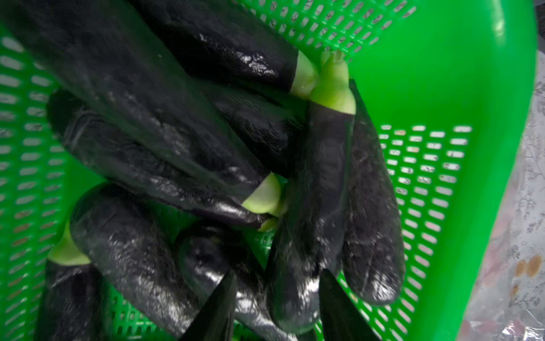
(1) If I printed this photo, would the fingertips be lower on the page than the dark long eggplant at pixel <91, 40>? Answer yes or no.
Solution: yes
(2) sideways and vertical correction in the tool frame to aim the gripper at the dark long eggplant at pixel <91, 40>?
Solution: 6.5cm to the left, 9.5cm up
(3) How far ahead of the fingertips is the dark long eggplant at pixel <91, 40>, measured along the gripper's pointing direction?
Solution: 1.8cm
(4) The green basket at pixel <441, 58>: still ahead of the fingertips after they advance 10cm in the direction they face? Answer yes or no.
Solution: no
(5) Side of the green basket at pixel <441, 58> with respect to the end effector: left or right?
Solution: right
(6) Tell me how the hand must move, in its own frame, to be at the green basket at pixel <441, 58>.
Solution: 9.3cm to the right, 9.1cm up, 6.0cm forward
